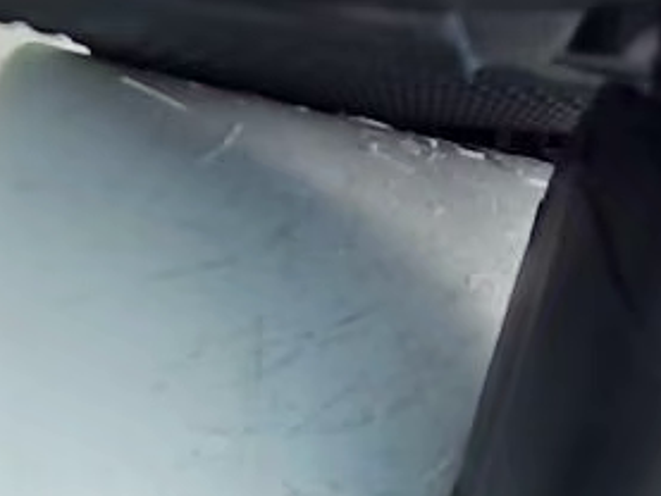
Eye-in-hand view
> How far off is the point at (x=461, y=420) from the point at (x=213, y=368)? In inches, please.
1.1
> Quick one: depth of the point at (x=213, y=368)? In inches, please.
3.2
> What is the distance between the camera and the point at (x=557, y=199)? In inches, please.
2.5
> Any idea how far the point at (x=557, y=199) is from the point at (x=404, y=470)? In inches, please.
1.5
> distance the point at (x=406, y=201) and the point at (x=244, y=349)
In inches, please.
1.0
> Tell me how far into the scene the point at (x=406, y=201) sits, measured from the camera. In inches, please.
3.3
